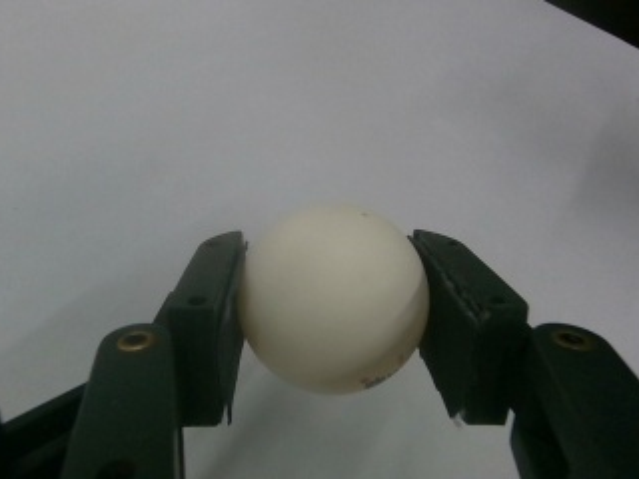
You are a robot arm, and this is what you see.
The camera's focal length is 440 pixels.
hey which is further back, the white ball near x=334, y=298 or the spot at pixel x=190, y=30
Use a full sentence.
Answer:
When the white ball near x=334, y=298 and the spot at pixel x=190, y=30 are compared by camera distance, the farther is the spot at pixel x=190, y=30.
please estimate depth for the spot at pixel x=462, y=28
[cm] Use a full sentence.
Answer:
From the viewpoint of this photo, the spot at pixel x=462, y=28 is 31.8 centimetres away.
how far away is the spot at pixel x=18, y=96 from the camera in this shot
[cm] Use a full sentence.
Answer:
Seen from the camera, the spot at pixel x=18, y=96 lies at a depth of 17.6 centimetres.
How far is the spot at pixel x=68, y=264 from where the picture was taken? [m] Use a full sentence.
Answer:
In this image, the depth of the spot at pixel x=68, y=264 is roughly 0.141 metres.
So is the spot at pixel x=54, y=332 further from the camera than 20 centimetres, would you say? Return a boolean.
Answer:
false
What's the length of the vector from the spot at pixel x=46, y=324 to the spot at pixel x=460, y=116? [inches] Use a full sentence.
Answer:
The vector from the spot at pixel x=46, y=324 to the spot at pixel x=460, y=116 has a length of 9.0 inches.
